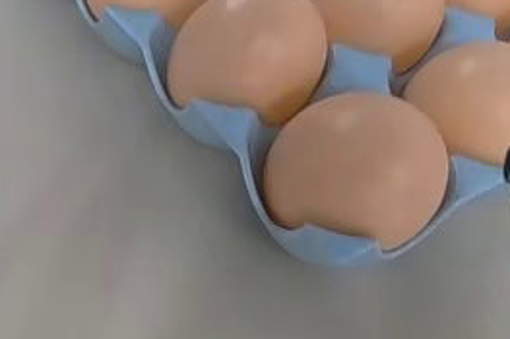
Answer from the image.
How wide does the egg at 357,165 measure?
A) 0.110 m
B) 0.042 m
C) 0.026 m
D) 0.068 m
B) 0.042 m
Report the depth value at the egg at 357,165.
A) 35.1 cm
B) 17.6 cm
B) 17.6 cm
